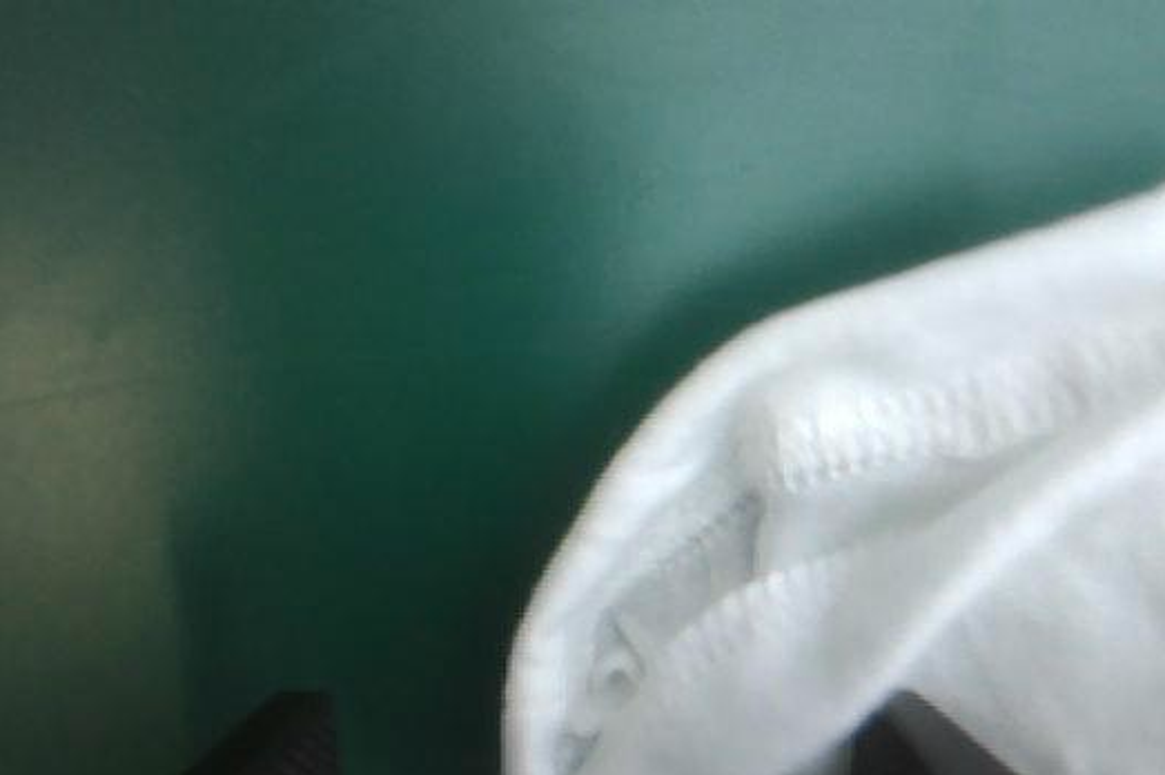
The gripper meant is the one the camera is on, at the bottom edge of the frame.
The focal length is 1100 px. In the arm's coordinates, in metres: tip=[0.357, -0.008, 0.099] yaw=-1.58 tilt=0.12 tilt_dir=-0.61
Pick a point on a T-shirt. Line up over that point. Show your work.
T-shirt: at (852, 582)
Spot straight below the gripper: (607, 755)
Error right in the image ≈ 0.028 m
Error up in the image ≈ 0.018 m
Image right, in the arm's axes = (cos(yaw), sin(yaw)) = (cos(-1.58), sin(-1.58)) = (-0.009, -1.000)
Image up, in the arm's axes = (-sin(yaw), cos(yaw)) = (1.000, -0.009)
Move = error right × image right + error up × image up = 0.028 × (-0.009, -1.000) + 0.018 × (1.000, -0.009) = (0.018, -0.028) m
Target = tip + move = (0.357, -0.008) + (0.018, -0.028) = (0.375, -0.036) m
Length of the move = √(0.018² + (-0.028)²) = 0.033 m
Lined up before the move (within 0.02 m)? 0.033 ≥ 0.02, so no
